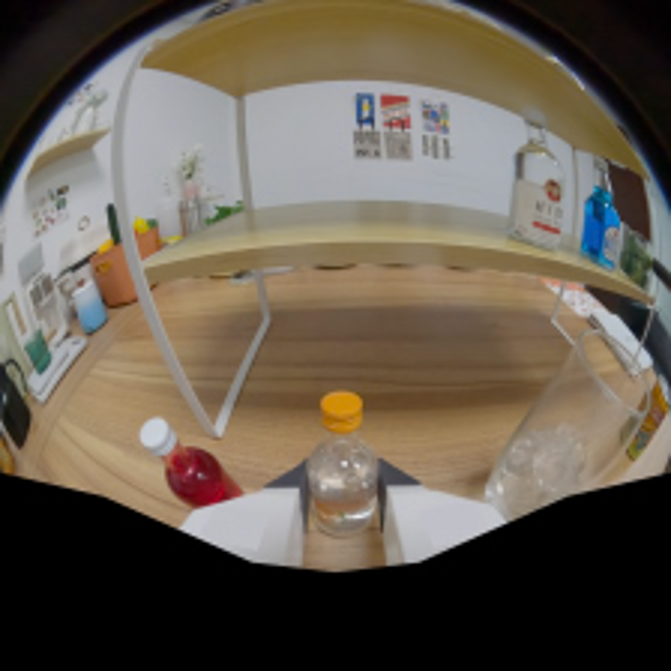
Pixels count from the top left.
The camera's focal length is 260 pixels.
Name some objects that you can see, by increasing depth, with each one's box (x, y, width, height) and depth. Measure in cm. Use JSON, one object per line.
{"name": "red liquid bottle", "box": [141, 416, 102, 90], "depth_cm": 10.9}
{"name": "wooden shelf", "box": [144, 201, 509, 102], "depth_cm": 12.2}

